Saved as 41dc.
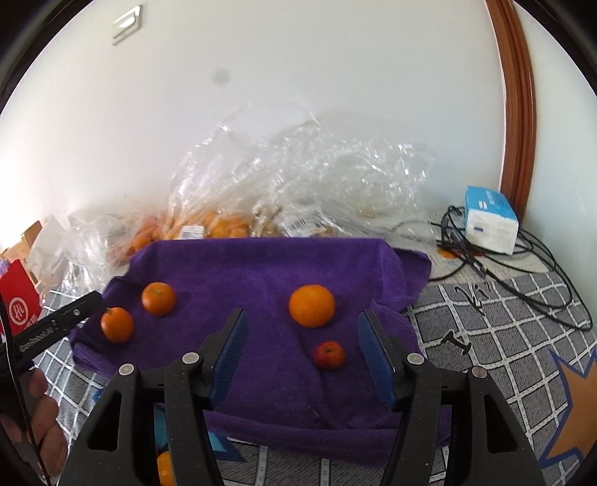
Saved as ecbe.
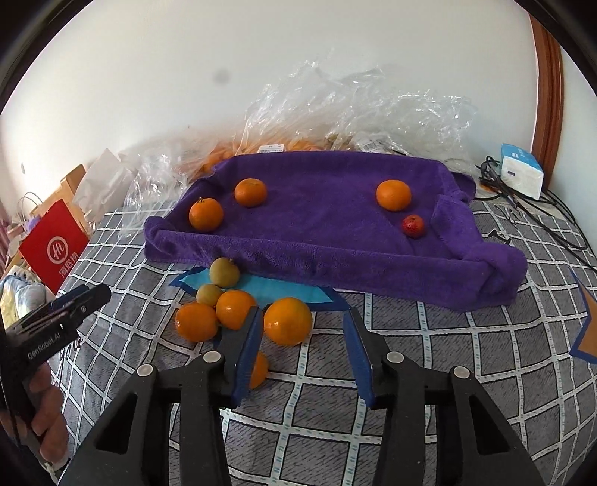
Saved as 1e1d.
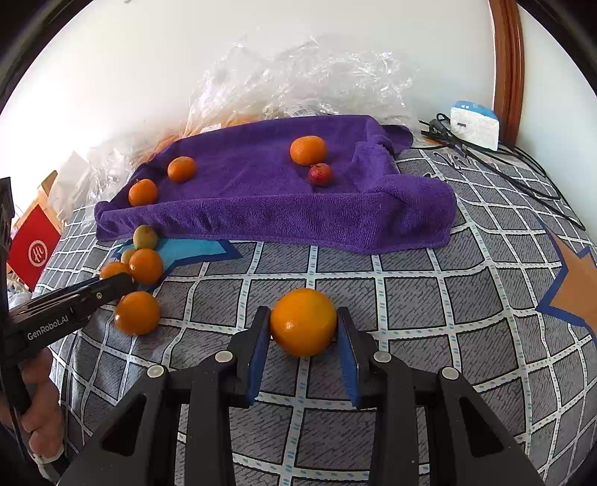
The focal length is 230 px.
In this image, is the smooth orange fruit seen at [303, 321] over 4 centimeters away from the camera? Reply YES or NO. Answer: YES
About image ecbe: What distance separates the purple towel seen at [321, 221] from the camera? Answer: about 24.3 centimeters
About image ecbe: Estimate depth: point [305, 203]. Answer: about 27.5 centimeters
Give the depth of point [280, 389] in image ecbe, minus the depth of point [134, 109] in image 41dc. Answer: -16.9 centimeters
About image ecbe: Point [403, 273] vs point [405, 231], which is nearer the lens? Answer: point [403, 273]
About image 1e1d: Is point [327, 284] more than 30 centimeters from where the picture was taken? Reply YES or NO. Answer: NO
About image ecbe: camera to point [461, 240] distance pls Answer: about 17.3 centimeters
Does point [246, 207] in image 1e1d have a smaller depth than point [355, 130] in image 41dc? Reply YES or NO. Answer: YES
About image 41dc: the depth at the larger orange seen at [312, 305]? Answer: about 19.1 centimeters
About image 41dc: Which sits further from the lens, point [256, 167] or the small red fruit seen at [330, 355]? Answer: point [256, 167]
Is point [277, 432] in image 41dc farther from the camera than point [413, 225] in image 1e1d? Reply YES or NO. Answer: NO
